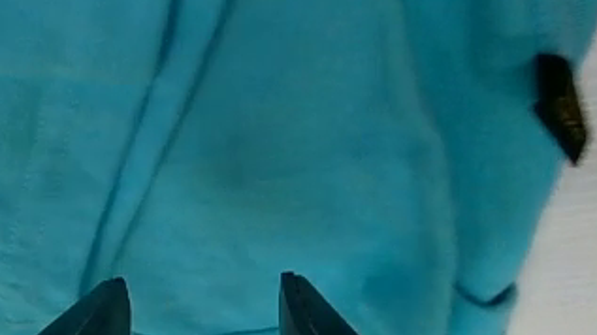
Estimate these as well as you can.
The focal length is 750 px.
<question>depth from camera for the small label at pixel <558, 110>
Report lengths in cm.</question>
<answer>I'd estimate 14.8 cm.</answer>
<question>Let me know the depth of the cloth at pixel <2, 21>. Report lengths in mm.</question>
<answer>The cloth at pixel <2, 21> sits about 162 mm away.</answer>
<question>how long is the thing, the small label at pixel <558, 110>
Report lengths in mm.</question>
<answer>Approximately 23 mm.</answer>
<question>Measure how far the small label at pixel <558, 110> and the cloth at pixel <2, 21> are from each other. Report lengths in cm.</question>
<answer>Estimated: 11.8 cm.</answer>
